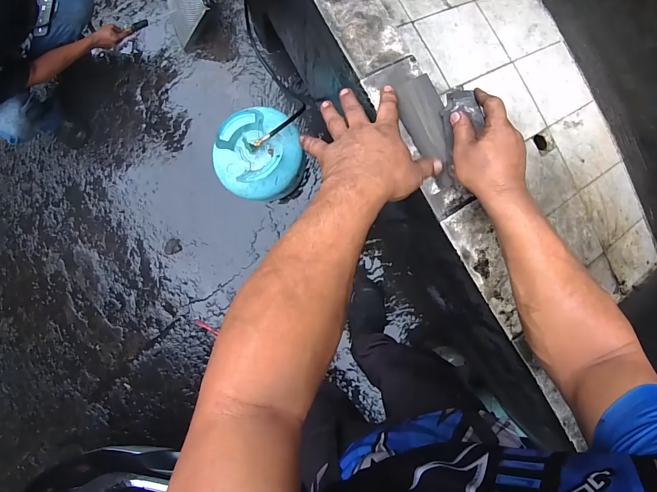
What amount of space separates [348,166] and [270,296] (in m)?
0.146

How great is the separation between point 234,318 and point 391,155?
0.689 feet

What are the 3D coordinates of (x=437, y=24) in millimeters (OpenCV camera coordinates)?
(243, -555, 791)

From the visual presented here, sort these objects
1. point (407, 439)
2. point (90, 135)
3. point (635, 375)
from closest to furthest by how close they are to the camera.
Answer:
point (635, 375) < point (407, 439) < point (90, 135)

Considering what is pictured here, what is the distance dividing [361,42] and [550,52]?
714 mm

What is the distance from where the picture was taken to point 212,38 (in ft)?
3.824

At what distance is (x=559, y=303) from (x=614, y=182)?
2.692ft

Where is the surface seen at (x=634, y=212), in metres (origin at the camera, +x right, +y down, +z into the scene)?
(0.888, -0.093, 0.830)

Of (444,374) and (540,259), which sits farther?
(444,374)

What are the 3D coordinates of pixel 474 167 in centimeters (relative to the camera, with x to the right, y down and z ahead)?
(15.0, -8.2, 36.3)

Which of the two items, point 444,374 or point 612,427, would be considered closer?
point 612,427

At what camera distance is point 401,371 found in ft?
2.565

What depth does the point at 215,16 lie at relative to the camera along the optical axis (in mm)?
1109

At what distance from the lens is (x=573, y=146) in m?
0.826

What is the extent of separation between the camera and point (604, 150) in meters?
0.820

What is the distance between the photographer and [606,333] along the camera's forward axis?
0.273 m

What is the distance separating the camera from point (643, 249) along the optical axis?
840mm

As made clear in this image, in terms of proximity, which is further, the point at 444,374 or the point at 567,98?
the point at 567,98

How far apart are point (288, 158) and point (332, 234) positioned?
0.630 m

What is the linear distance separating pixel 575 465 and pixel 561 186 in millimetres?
840

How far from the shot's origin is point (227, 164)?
0.887 m

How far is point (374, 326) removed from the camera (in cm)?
119.3

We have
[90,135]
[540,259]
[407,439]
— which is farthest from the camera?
[90,135]
